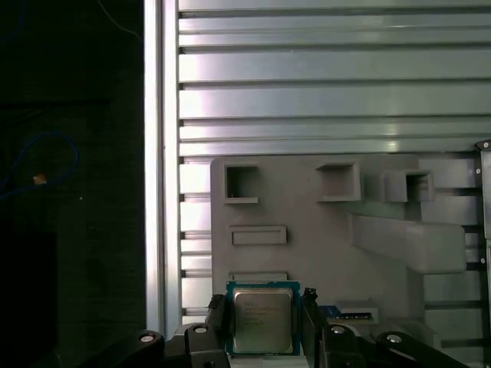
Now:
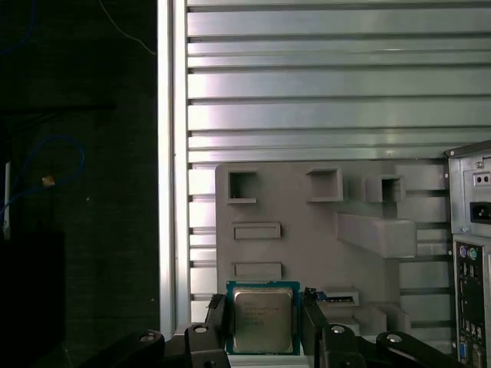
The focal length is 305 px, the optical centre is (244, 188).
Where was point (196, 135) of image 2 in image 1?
[188, 124]
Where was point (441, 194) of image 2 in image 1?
[471, 192]
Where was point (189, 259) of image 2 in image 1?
[181, 268]
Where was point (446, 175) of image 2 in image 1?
[478, 171]
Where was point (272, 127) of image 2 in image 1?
[276, 115]
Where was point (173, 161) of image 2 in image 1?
[162, 154]
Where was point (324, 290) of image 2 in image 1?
[337, 304]
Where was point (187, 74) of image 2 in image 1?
[178, 55]
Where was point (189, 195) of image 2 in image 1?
[180, 194]
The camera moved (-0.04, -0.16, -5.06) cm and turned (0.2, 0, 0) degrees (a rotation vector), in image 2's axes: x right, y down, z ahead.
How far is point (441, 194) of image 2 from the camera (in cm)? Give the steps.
Match in image 1: (471, 192)
Lens distortion: small
With the camera's turn undone = (471, 192) rotated by (-0.2, 0, 0) degrees = (471, 193)
Parallax in x = 471 - 441 = 30 px
Pixels from centre = 471 - 244 = 227 px
Depth = (focal length * move right - pixels from centre * move ahead) / parallax = (305 * (-0.04) - 227 * (-5.06)) / 30 = (-12.2 - (-1148.62)) / 30 = 1136.42 / 30 = 37.9 cm
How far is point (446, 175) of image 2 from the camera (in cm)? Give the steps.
Match in image 1: (478, 171)
Lens distortion: small
With the camera's turn undone = (478, 171) rotated by (-0.2, 0, 0) degrees = (478, 172)
Parallax in x = 478 - 446 = 32 px
Pixels from centre = 478 - 244 = 234 px
Depth = (focal length * move right - pixels from centre * move ahead) / parallax = (305 * (-0.04) - 234 * (-5.06)) / 32 = (-12.2 - (-1184.04)) / 32 = 1171.84 / 32 = 36.6 cm
